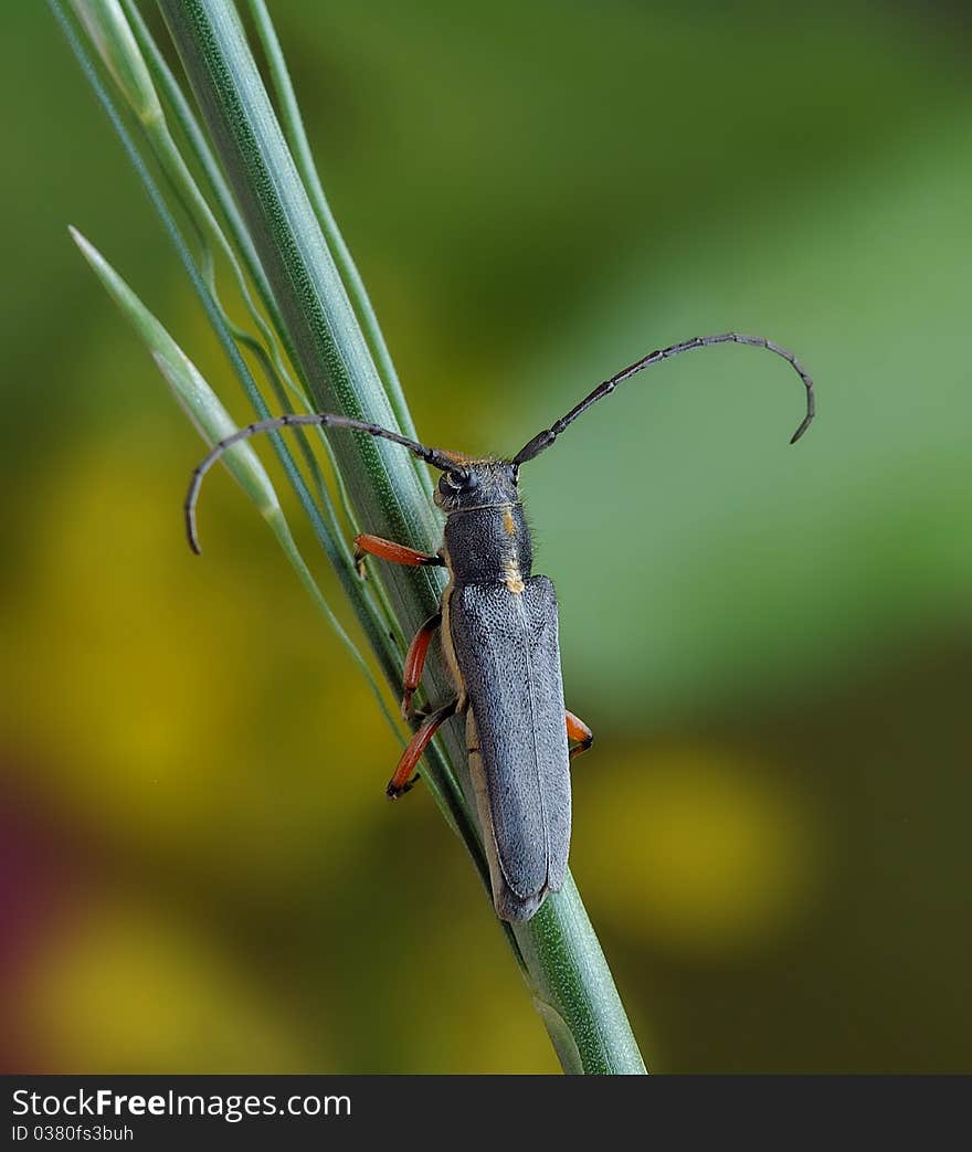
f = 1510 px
Seen from the camera, the beetle at [497, 641] lies at a depth of 3.3 cm.
The z-distance from the camera to the spot at pixel [286, 171] is 2.5 cm.
The spot at pixel [495, 753] sits 3.3 cm from the camera.
The depth at the spot at pixel [528, 916] is 2.7 cm.
Relative to the camera, the spot at pixel [260, 261] sits at a depth of 2.6 cm.
